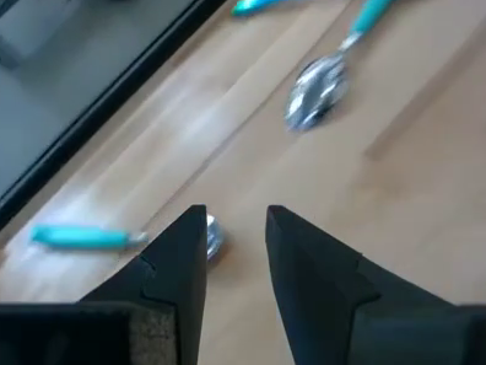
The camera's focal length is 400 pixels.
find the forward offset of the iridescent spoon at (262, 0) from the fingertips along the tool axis About 307 mm, forward only.
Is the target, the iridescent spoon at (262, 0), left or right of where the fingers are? It's right for the iridescent spoon at (262, 0).
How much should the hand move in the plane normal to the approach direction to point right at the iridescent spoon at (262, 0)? It's 47 mm right and 62 mm up in the gripper's frame.
